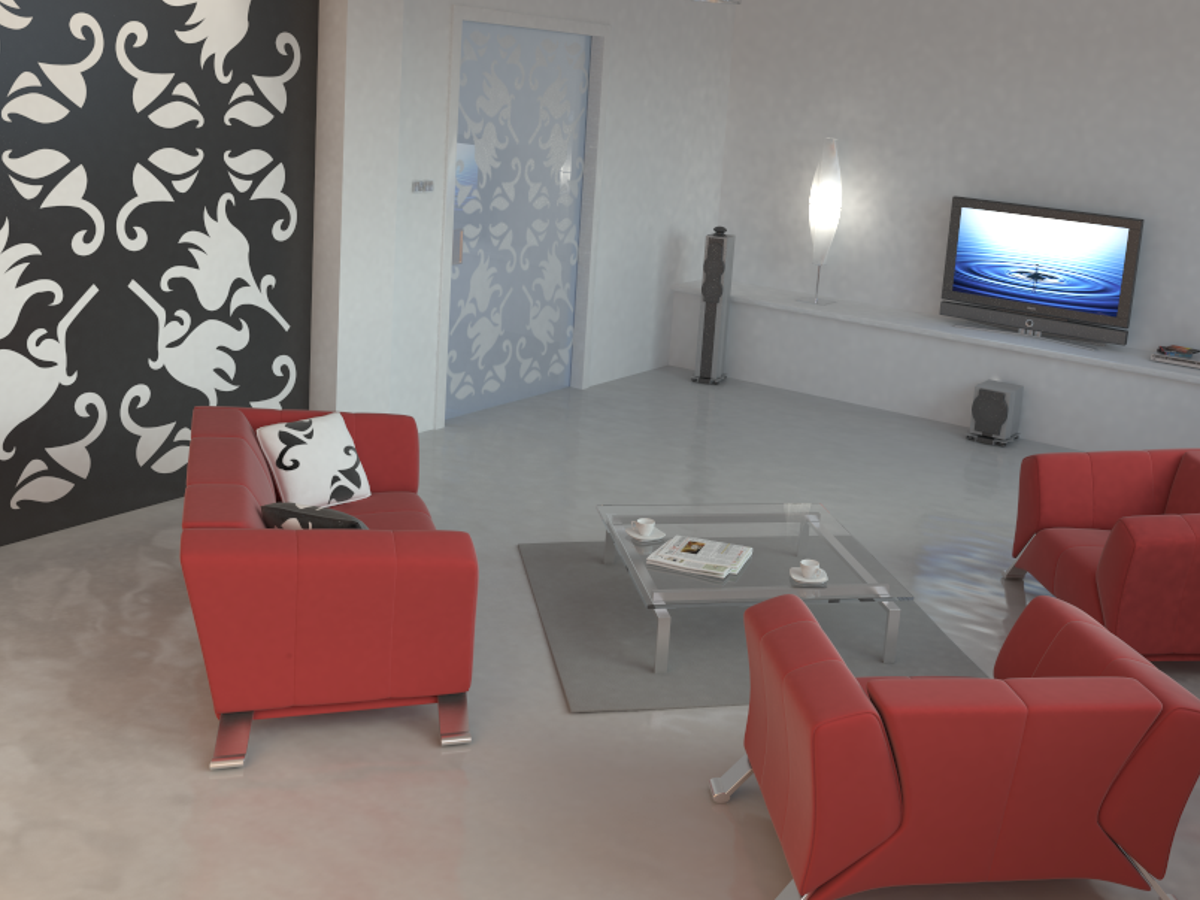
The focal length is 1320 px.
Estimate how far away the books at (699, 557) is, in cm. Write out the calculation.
Endpoints: (654, 551), (742, 567)
Actual size ≈ 37.7 cm
Size in the image = √((742 - 654)² + (567 - 551)²) = 89 px
Distance from the camera = focal length × actual size / size in the image = 1320 × 37.7 / 89 = 559.1 cm
